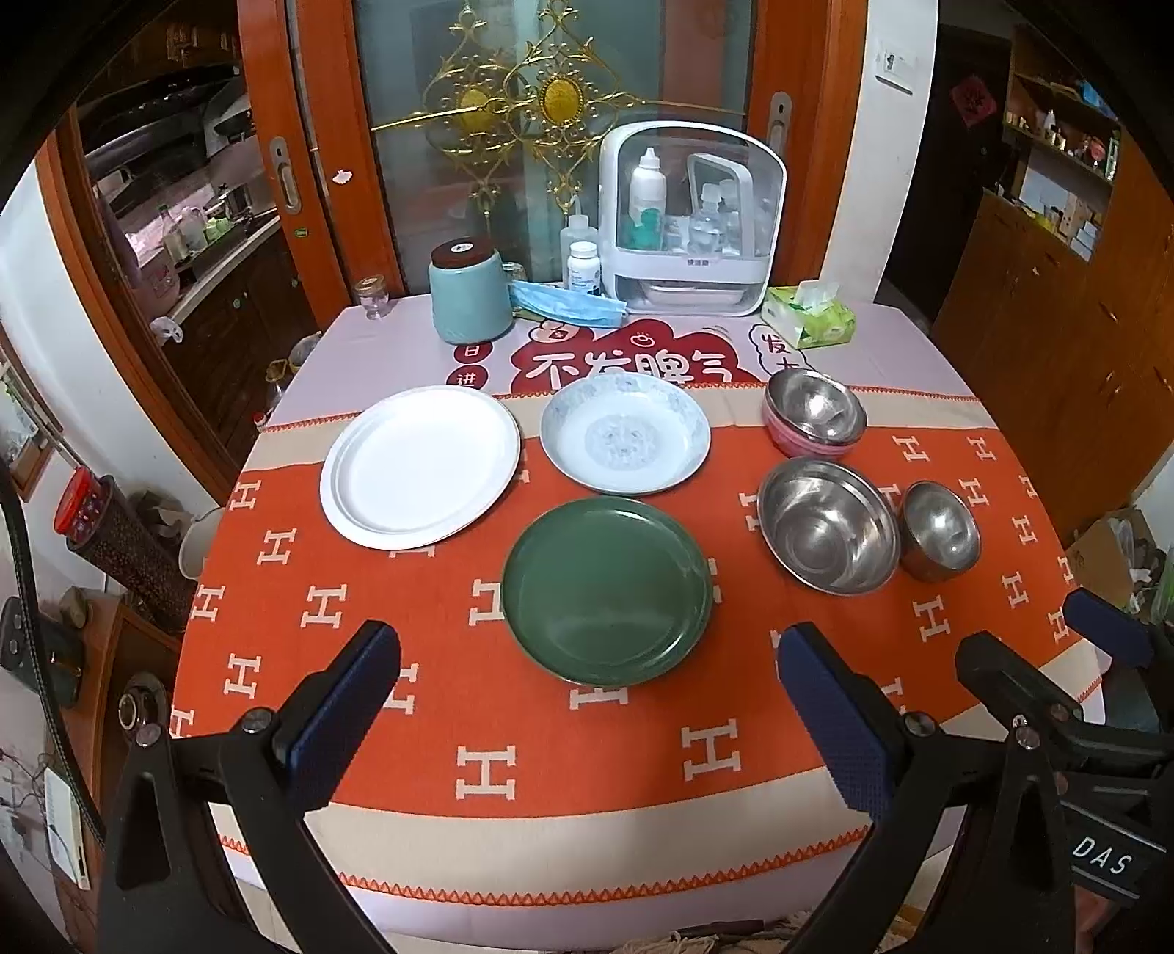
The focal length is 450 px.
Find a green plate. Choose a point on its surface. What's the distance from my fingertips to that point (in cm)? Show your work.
Where the fingertips would meet: pixel (583, 614), depth ≈ 13.1 cm
Green plate: pixel (605, 584), depth ≈ 38.6 cm
Forward = object depth − fingertip depth = 38.6 − 13.1 = 25.5 cm
Right of the fingertips ≈ 1.9 cm
Down from the fingertips ≈ 4.1 cm
Straight-line distance = √(forward² + right² + down²) = √(25.5² + 1.9² + 4.1²) = 25.9 cm
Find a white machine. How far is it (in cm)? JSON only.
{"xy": [674, 273], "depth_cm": 57.7}
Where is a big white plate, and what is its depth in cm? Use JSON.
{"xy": [425, 459], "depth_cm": 47.8}
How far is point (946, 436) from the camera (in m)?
0.505
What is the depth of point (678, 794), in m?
0.281
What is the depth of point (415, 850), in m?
0.248
